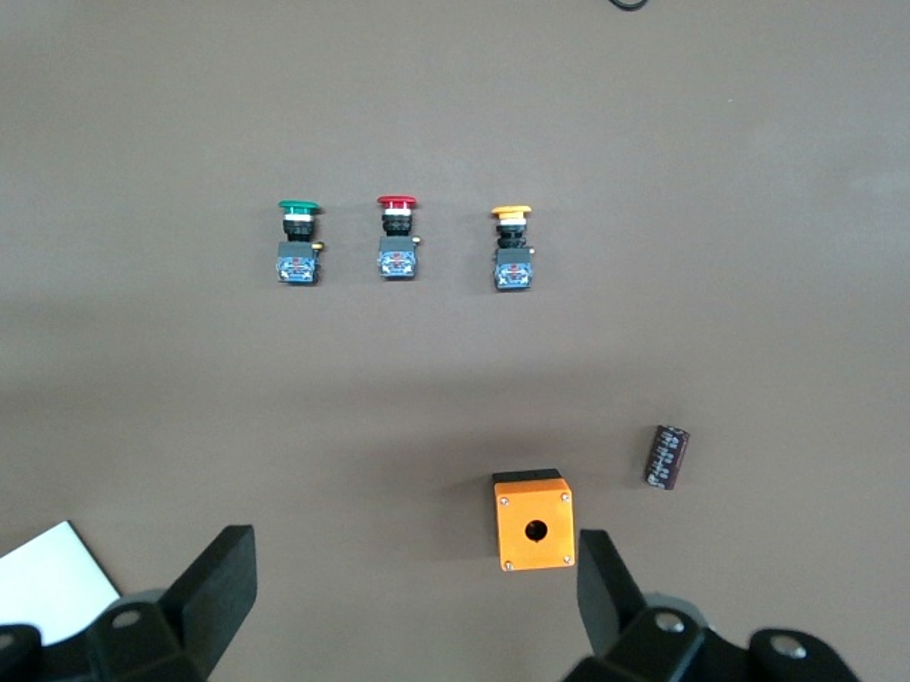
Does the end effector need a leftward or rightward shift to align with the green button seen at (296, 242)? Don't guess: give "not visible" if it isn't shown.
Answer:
Left
